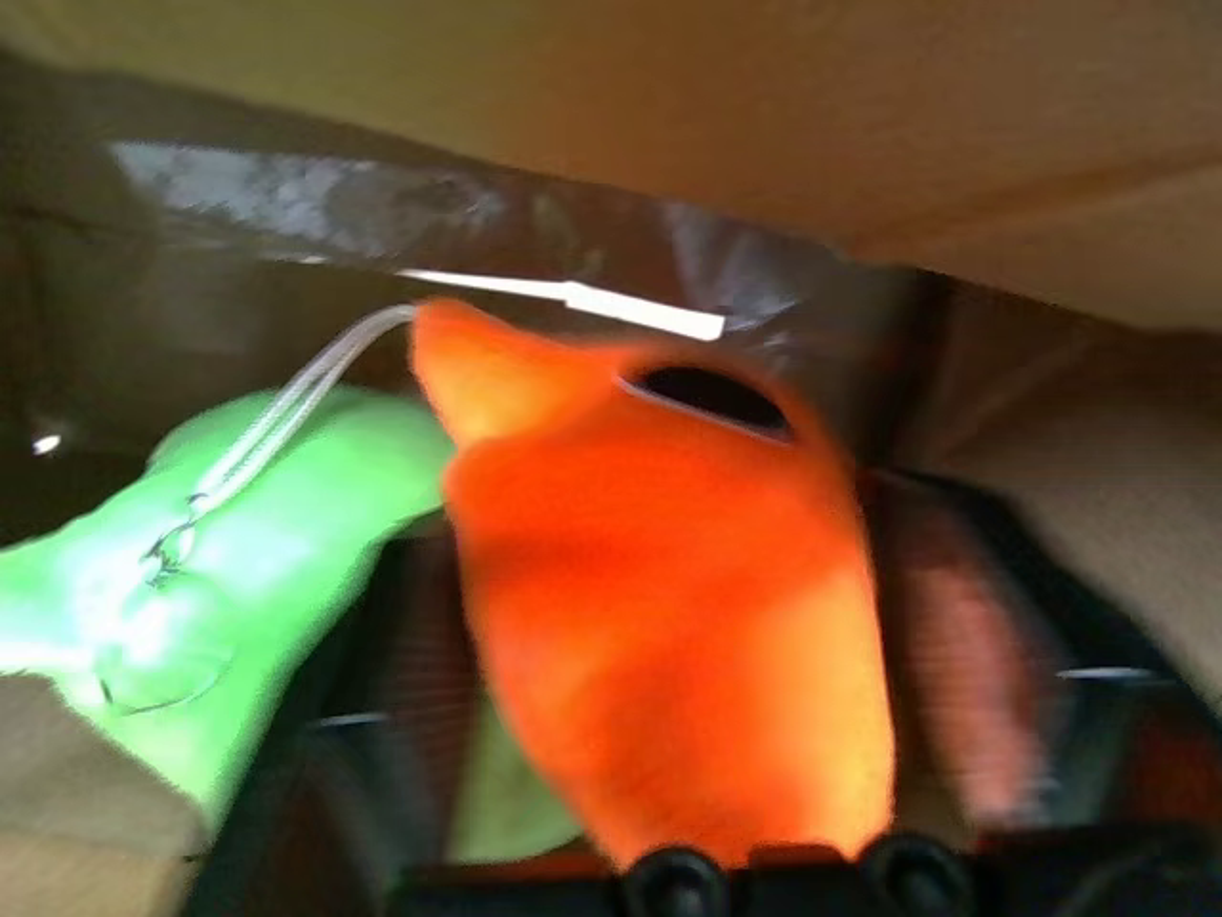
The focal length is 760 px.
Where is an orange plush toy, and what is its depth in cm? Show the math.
Location: (669, 612)
Edge pixels: (466, 616), (865, 531)
Size in pixels = √((865 − 466)² + (616 − 531)²) = 408 px
Actual size ≈ 4.7 cm
Depth = focal length × actual size / size in pixels = 760 × 4.7 / 408 = 8.8 cm
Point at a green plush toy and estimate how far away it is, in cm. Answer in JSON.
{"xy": [270, 554], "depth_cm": 10.4}
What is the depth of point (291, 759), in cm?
6.3
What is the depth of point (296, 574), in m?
0.101
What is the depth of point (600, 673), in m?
0.078
